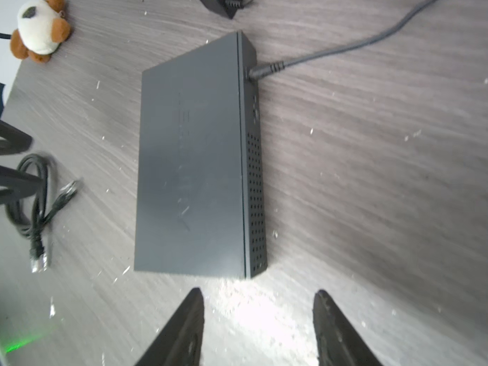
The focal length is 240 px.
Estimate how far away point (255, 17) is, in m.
0.196
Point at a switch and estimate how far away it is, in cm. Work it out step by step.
Pixel: (190, 157)
Edge pixels: (200, 276), (209, 42)
Size in the image = sqrt((209 - 200)**2 + (276 - 42)**2) = 234 px
True size ~ 15.8 cm
Depth = focal length * true size / size in the image = 240 * 15.8 / 234 = 16.2 cm
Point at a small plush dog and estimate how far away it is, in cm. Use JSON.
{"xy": [40, 28], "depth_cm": 32.0}
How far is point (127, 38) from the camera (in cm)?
27.3
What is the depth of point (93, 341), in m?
0.228
